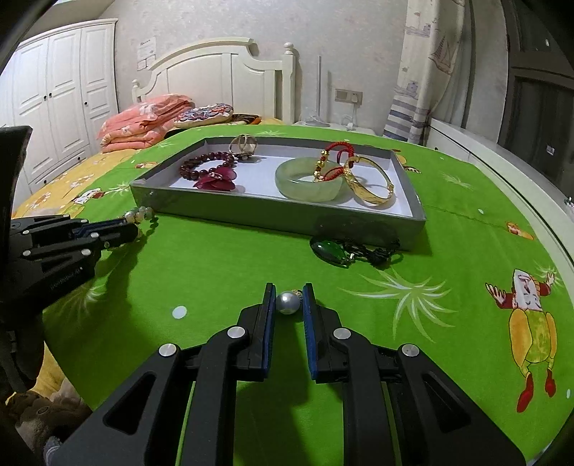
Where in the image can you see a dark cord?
(330, 249)

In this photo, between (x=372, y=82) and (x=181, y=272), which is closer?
(x=181, y=272)

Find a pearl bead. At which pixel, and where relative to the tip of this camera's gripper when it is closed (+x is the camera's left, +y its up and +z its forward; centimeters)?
(288, 302), offset (0.1, 0.0, -0.9)

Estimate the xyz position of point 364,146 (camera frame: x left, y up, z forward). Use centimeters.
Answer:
(-10.4, 12.6, 27.6)

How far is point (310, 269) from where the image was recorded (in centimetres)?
15.3

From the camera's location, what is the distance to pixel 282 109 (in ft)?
4.310

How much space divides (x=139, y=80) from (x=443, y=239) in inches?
96.99

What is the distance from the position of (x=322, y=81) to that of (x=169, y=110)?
1.051 meters

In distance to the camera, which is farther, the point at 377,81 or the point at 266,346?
the point at 377,81

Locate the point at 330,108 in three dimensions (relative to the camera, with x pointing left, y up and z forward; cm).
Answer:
(-26.8, 83.8, 125.1)

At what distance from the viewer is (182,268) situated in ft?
0.499

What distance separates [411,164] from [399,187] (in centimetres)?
14.4

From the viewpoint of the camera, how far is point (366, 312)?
125mm

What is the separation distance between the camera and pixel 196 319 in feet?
0.396

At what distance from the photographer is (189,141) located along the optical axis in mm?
437

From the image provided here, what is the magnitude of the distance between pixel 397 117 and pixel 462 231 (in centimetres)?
100.9

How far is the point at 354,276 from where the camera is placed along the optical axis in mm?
147

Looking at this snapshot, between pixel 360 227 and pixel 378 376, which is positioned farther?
pixel 360 227

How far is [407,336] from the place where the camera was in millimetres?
109
